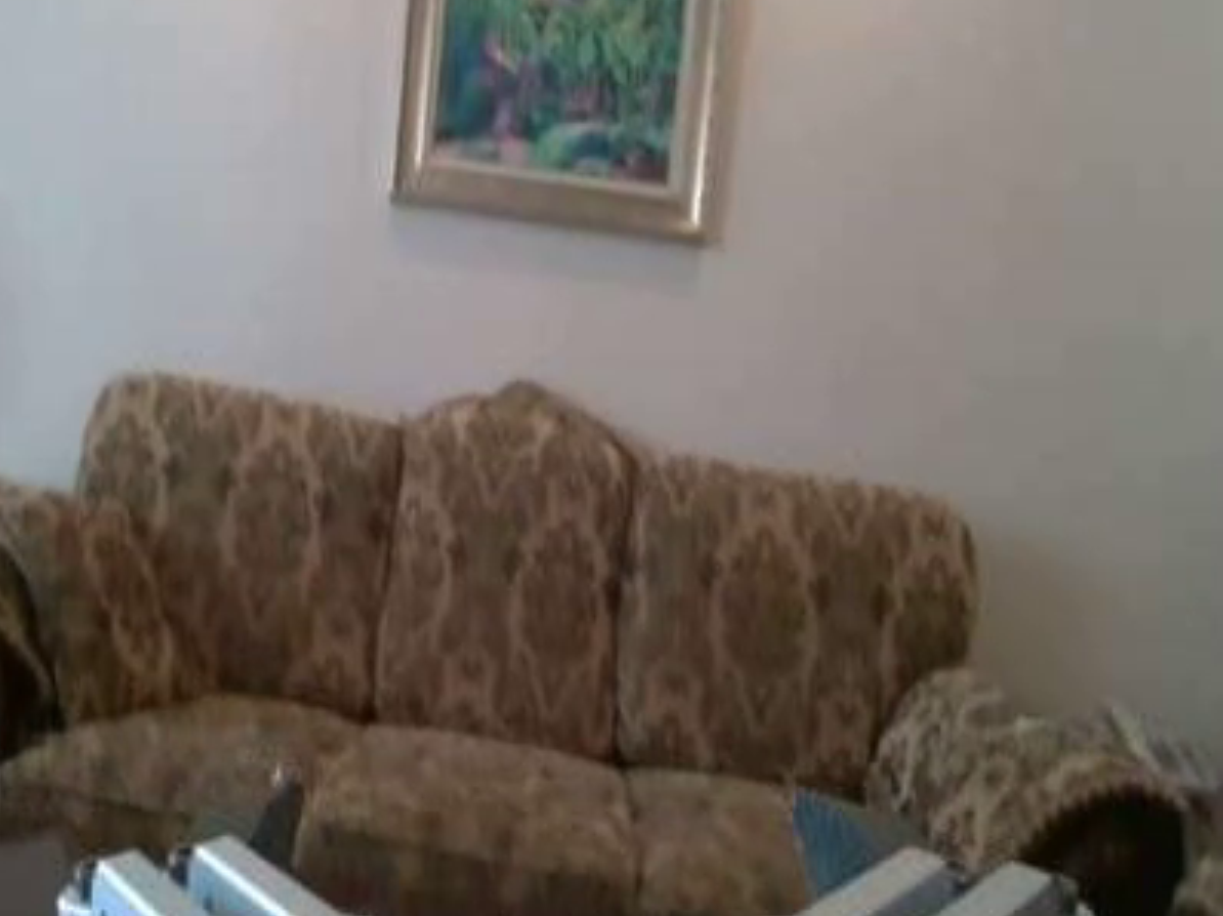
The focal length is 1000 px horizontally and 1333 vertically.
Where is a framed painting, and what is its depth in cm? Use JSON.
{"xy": [566, 29], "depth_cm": 250.9}
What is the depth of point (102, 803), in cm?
163.7
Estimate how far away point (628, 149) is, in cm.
250.8
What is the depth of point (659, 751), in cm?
213.0
